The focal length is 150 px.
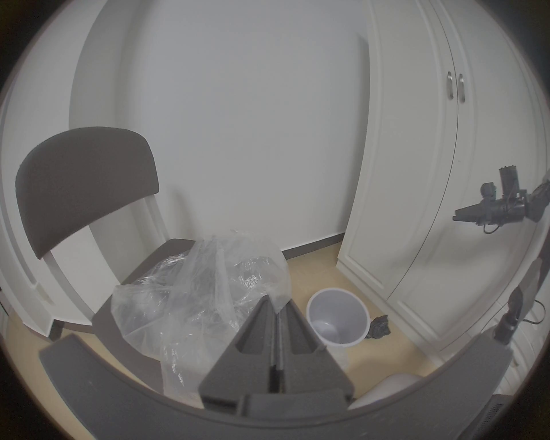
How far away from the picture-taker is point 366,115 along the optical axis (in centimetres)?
75.2

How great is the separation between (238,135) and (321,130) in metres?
0.45

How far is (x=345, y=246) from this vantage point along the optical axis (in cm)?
82.6

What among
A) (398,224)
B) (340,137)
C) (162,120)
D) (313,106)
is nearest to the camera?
(162,120)

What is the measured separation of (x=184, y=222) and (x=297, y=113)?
29.13 inches

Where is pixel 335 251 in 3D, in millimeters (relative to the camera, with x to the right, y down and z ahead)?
(472, 240, 1093)

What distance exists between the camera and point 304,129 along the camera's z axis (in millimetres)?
658

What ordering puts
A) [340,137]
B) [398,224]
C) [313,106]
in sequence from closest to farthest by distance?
1. [398,224]
2. [313,106]
3. [340,137]

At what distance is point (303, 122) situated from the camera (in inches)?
25.17

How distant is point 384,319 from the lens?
437 millimetres

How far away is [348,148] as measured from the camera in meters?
0.82

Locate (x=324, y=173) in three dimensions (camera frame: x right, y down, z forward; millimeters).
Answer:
(294, -281, 824)

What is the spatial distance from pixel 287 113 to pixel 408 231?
74.2cm

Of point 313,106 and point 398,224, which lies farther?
point 313,106

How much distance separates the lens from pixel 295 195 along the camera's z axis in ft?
2.65

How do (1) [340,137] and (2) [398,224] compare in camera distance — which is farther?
(1) [340,137]

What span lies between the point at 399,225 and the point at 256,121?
75.7 cm

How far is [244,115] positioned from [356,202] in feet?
2.21

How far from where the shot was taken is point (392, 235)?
55.1 centimetres

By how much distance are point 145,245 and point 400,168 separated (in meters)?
1.17

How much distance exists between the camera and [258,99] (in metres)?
0.51

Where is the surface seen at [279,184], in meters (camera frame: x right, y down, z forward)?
(0.021, -0.186, 0.736)

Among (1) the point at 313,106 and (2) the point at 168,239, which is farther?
(1) the point at 313,106
